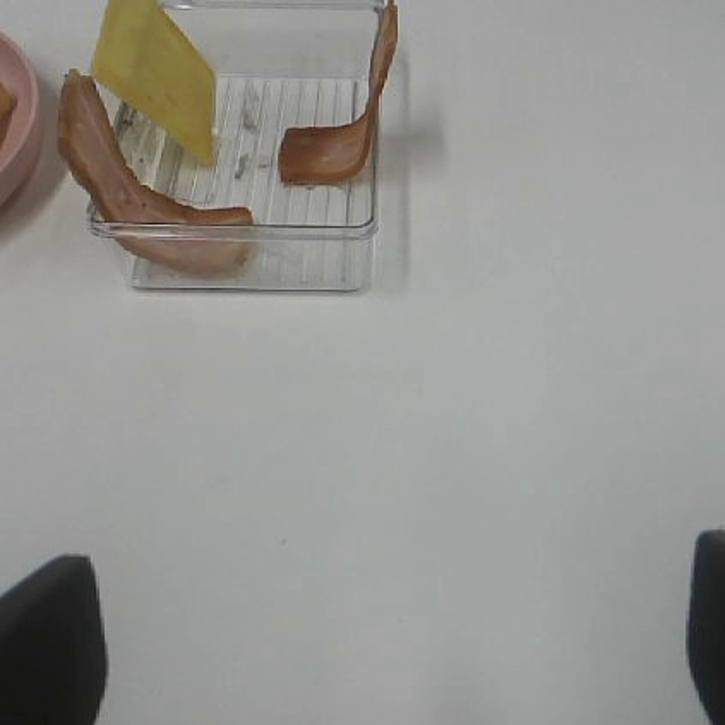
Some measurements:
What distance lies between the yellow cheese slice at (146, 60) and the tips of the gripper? 40.6 cm
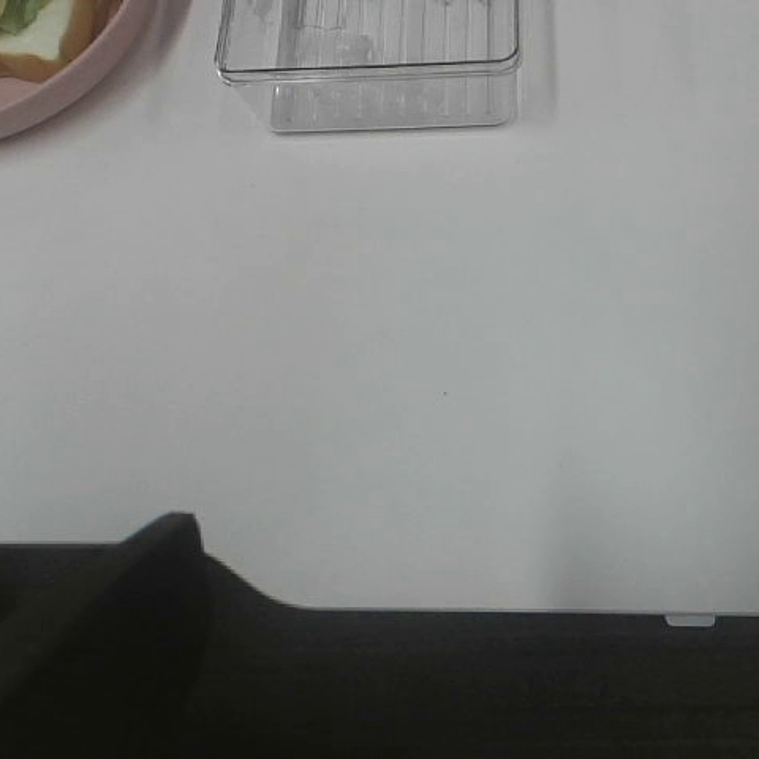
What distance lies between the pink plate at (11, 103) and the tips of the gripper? 36.0 cm
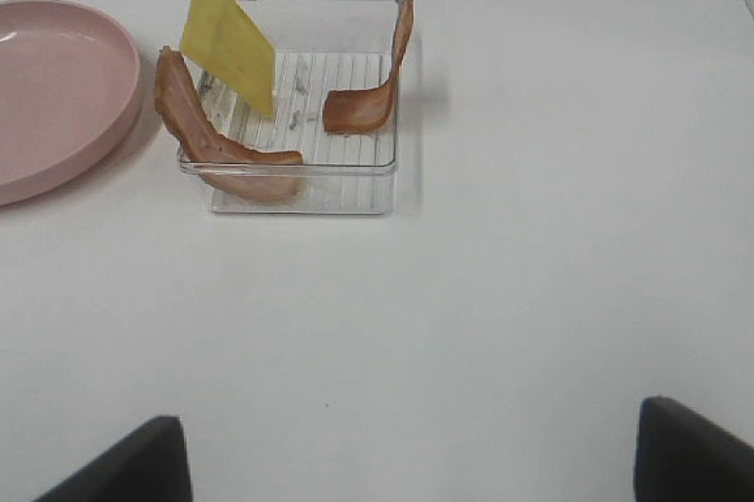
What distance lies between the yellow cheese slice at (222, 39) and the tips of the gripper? 40.6 cm
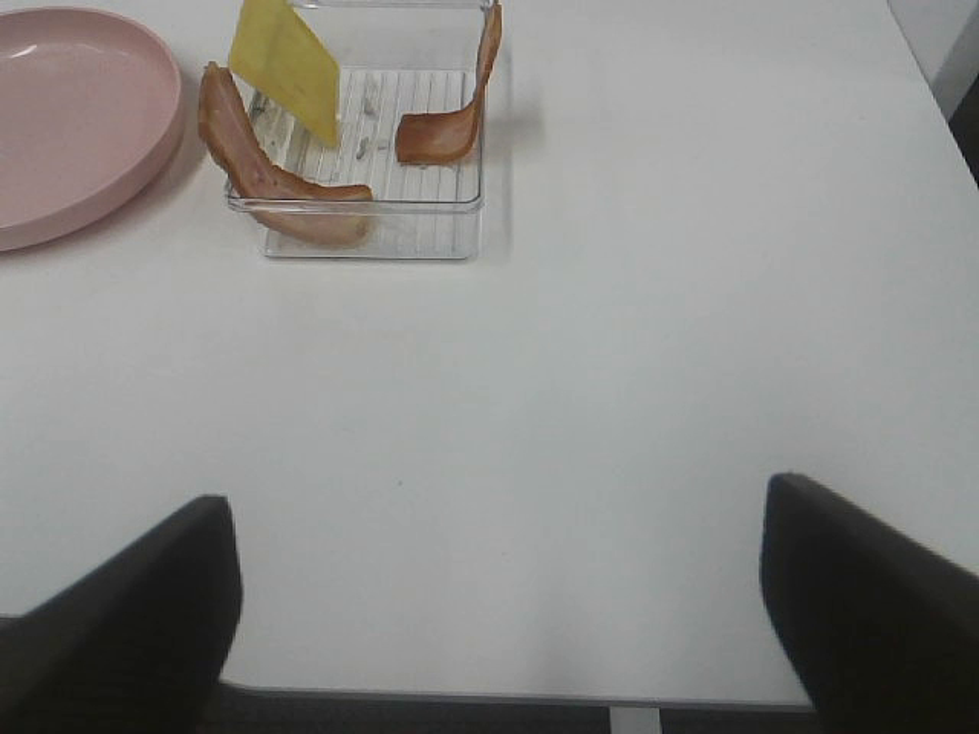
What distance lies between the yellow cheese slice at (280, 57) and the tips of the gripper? 40.6 cm
